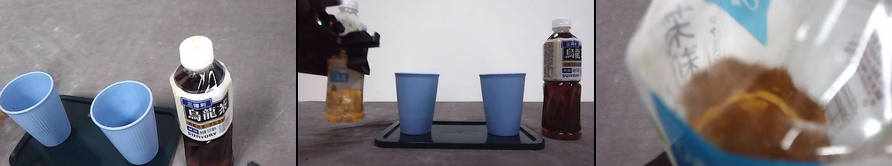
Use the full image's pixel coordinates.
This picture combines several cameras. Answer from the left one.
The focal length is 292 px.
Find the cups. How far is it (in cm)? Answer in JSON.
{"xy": [35, 107], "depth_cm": 40.6}
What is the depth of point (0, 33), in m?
0.77
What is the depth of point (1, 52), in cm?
70.9
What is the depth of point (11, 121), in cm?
54.9
